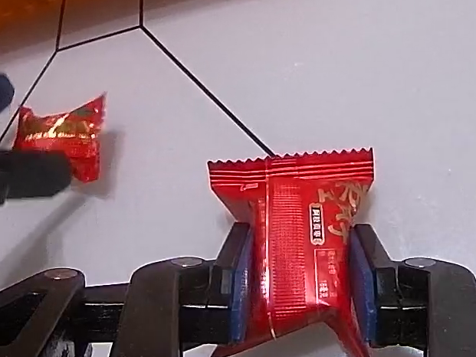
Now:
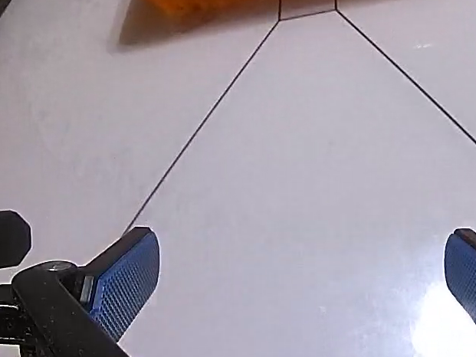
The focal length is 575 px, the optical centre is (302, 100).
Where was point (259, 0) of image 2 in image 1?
[34, 19]
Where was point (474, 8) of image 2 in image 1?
[367, 8]
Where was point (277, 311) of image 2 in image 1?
out of view
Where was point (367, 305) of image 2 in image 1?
out of view
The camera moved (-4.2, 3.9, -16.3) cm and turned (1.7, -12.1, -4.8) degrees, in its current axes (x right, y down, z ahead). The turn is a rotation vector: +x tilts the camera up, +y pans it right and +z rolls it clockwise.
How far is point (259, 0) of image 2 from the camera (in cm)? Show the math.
Match in image 1: (34, 19)
Lens distortion: too large to triangulate
Depth by eye ≈ 46.8 cm
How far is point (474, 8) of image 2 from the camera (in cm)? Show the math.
Match in image 1: (367, 8)
Lens distortion: too large to triangulate
Depth by eye ≈ 40.0 cm
